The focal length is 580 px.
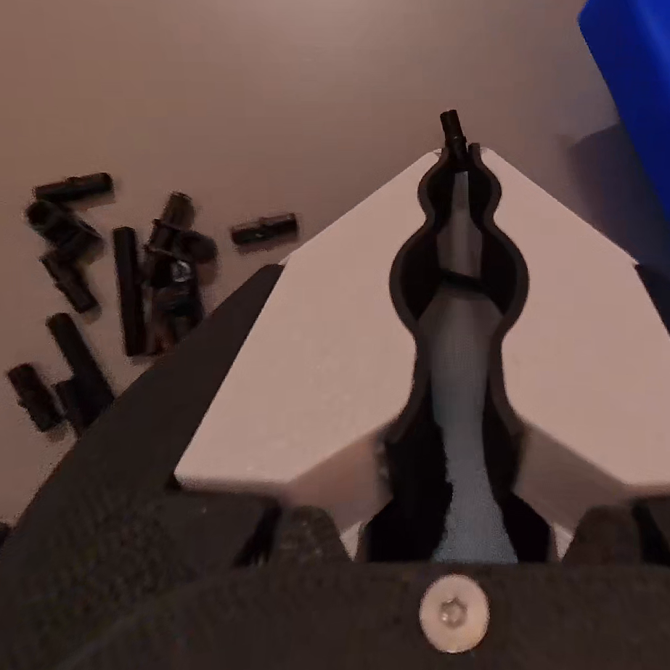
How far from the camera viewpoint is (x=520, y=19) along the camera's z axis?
0.150 metres

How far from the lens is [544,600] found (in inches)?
2.10

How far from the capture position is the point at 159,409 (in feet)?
0.264

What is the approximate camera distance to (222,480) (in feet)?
0.238

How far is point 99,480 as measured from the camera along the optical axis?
2.96 inches

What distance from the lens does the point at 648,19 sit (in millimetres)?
99

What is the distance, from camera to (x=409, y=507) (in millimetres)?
157

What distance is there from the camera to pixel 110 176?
6.21 inches

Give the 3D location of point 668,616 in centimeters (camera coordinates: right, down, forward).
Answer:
(2.9, 2.3, 5.1)

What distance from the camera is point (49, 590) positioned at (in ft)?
0.222
